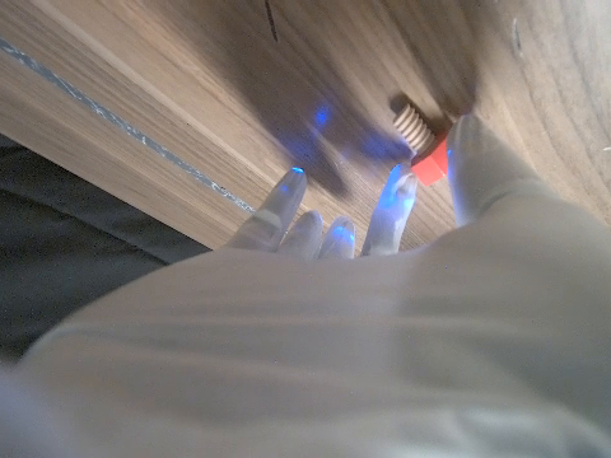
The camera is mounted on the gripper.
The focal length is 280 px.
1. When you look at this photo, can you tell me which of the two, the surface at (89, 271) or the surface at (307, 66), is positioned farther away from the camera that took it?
The surface at (89, 271), it's more distant.
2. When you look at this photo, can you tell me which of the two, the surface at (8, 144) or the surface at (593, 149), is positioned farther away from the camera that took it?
The surface at (8, 144), it's more distant.
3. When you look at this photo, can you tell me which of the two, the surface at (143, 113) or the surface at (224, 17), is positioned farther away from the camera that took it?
The surface at (143, 113), it's more distant.
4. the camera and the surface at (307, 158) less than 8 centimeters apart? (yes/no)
No
